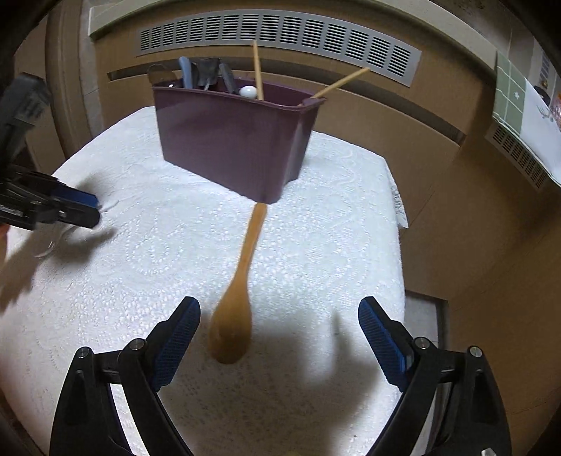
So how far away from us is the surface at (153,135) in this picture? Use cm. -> Somewhere near 28.8 cm.
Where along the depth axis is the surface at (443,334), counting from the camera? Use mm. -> That's 611 mm.
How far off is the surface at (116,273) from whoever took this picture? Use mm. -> Its depth is about 143 mm.
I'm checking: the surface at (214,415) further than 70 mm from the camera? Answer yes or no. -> Yes.
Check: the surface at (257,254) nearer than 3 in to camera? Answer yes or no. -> No.
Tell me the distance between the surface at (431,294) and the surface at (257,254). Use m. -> My estimate is 0.775 m.
